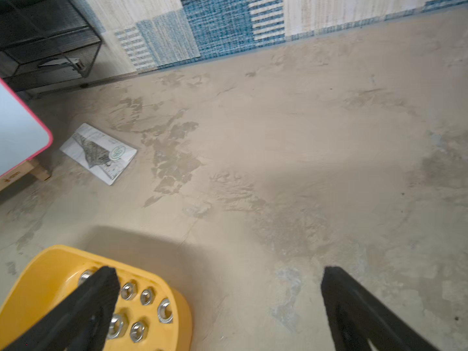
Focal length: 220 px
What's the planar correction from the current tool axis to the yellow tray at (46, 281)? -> 25.2 centimetres to the left / 20.6 centimetres down
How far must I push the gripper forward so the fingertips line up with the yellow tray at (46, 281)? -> 14.3 centimetres
